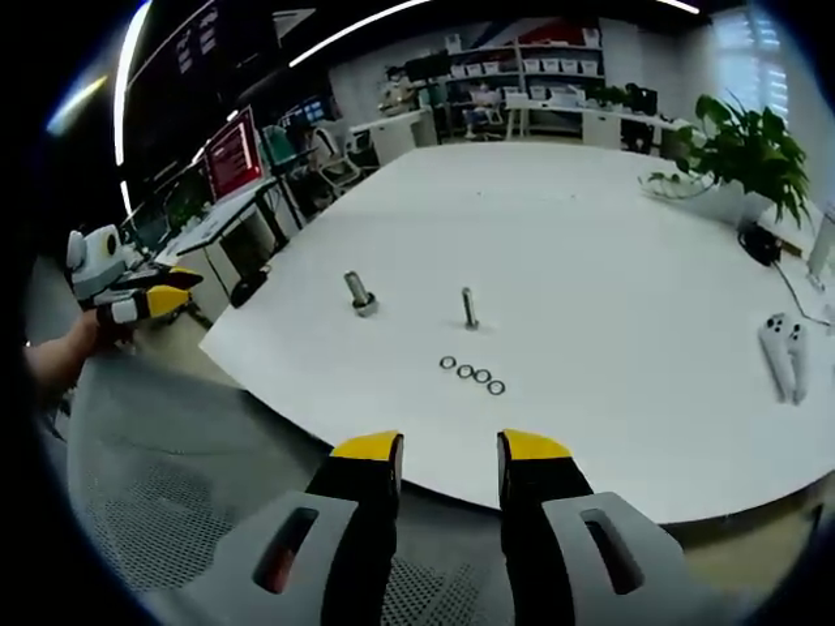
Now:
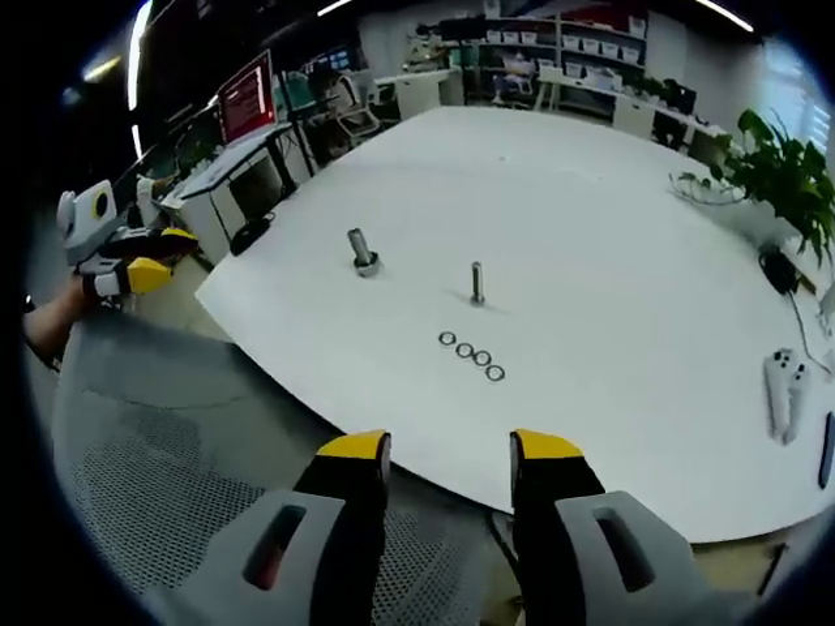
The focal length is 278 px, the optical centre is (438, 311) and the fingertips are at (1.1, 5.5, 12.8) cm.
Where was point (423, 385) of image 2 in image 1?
[429, 407]
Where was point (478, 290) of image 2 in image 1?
[471, 314]
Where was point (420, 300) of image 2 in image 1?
[418, 331]
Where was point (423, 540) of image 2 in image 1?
[442, 558]
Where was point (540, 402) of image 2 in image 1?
[541, 408]
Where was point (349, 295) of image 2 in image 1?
[350, 334]
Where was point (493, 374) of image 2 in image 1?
[495, 389]
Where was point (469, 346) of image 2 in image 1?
[468, 366]
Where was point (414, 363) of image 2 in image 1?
[418, 388]
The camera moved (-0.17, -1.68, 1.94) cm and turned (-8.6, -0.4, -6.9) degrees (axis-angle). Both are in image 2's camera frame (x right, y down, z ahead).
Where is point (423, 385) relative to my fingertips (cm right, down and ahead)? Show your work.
Same point in image 1: (429, 407)
Lens distortion: too large to triangulate
Depth by eye: about 26.3 cm
Right of the camera: about -1.5 cm
Down from the camera: about 7.2 cm
From the fingertips = (right, down, depth) - fingertips = (-1.5, 7.2, 26.3) - (1.1, 5.5, 12.8) = (-2.6, 1.7, 13.5) cm
Between the fingers? no
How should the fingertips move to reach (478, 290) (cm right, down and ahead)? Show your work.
Same point in image 1: (471, 314)
Lens distortion: small
Corrected for the turn = (471, 314) rotated by (8.6, 0.4, 6.9) degrees = (475, 276)
Shift in y = 276 - 290 = -14 px
Pixels from centre = 276 - 311 = -35 px
Depth = (focal length * move down - pixels from centre * move ahead) / shift = (278 * (-1.68) - (-35) * 1.94) / (-14) = (-467.04 - (-67.9)) / (-14) = -399.14 / (-14) = 28.5 cm
Right of the camera = (x - centre x) * depth / focal length = (478 - 438) * 28.5 / 278 = 4.1 cm
Down from the camera = (y - centre y) * depth / focal length = (290 - 311) * 28.5 / 278 = -2.2 cm
From the fingertips = (right, down, depth) - fingertips = (4.1, -2.2, 28.5) - (1.1, 5.5, 12.8) = (3.0, -7.7, 15.7) cm
Between the fingers? no
